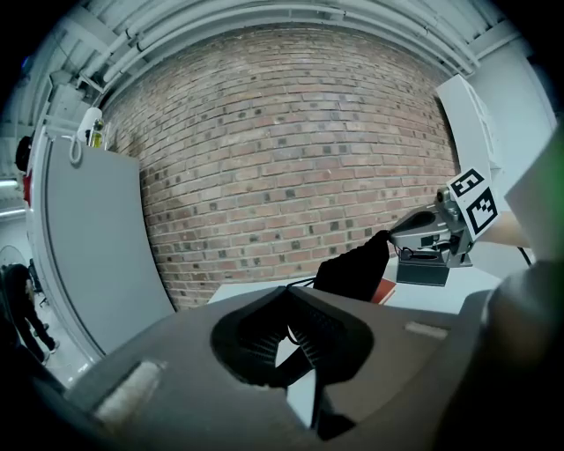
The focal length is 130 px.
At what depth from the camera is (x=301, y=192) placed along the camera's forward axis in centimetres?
56.8

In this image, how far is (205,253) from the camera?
0.610 metres

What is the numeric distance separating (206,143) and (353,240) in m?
0.851

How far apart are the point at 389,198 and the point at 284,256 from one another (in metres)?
0.607

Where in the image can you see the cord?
(288,334)

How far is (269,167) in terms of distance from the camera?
551 millimetres

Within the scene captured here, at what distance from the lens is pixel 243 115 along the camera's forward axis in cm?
51.0

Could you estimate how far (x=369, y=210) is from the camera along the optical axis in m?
0.579

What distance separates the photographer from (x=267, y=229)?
0.593 m

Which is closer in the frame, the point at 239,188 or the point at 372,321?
the point at 372,321

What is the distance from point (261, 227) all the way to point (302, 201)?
0.716 ft

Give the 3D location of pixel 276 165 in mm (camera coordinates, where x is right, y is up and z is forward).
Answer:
(-30, 252, 549)

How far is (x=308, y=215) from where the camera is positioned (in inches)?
22.94

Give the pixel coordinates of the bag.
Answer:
(358, 268)

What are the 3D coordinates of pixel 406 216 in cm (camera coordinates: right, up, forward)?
(25.0, 1.4, 21.2)

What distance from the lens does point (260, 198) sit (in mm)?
572

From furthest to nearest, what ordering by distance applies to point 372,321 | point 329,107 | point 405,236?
point 329,107 > point 405,236 > point 372,321

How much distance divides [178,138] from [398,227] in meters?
0.940

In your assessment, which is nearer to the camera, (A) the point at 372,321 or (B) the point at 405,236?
(A) the point at 372,321
